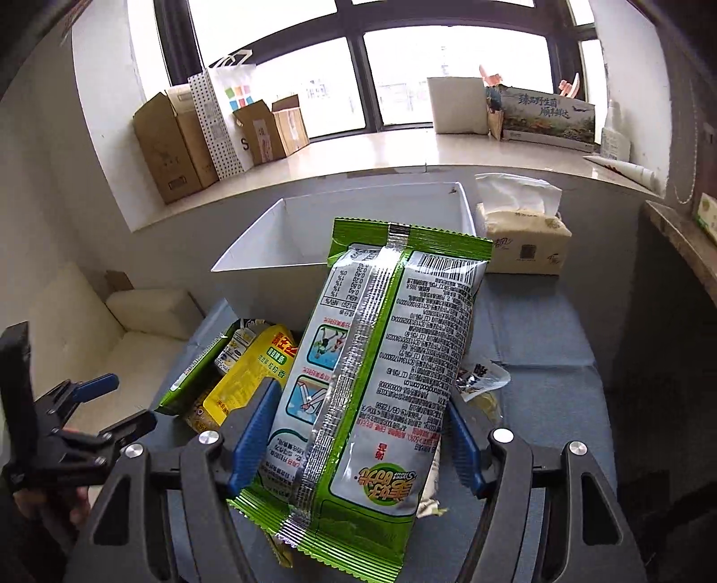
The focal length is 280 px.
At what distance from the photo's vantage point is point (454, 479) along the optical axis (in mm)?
192

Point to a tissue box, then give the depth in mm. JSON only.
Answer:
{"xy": [524, 238], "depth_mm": 311}

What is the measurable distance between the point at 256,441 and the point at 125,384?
1.04 m

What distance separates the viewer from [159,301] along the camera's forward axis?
780mm

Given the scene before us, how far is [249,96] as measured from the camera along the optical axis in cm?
70.7

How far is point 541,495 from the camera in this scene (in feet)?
0.51

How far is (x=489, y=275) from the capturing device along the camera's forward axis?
365 millimetres

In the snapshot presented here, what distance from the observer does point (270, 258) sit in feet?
1.35

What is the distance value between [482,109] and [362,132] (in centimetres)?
44.6

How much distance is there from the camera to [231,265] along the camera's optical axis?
328mm

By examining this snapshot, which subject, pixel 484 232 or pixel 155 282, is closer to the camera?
pixel 484 232

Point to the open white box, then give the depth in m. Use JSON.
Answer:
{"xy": [314, 229], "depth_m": 0.453}

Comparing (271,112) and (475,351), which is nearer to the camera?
(475,351)

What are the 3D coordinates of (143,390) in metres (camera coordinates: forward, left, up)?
(0.684, 0.691, -0.263)

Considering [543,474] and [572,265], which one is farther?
[572,265]

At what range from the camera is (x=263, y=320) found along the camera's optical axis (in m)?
0.30

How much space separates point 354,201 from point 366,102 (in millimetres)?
665

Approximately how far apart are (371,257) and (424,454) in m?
0.08

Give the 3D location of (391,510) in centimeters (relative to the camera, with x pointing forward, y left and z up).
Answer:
(7.4, -1.3, -6.6)
